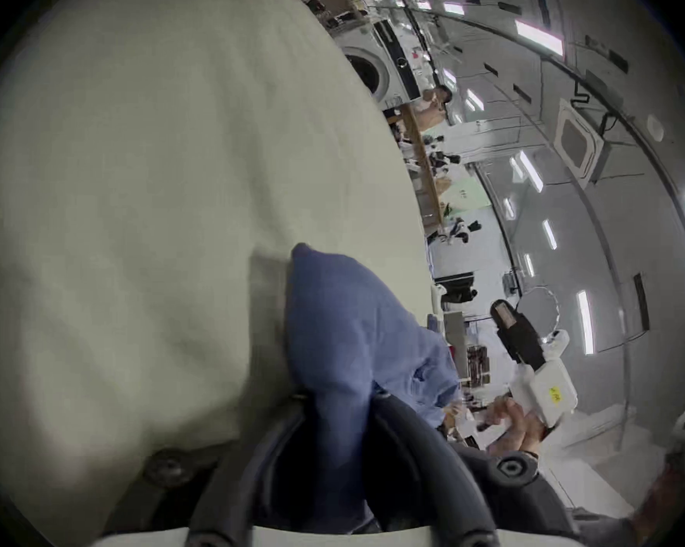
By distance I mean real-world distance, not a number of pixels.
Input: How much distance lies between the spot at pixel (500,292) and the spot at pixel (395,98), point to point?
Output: 17.0 feet
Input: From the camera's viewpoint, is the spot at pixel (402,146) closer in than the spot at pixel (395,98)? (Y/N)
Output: N
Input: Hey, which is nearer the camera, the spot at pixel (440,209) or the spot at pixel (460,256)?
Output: the spot at pixel (440,209)
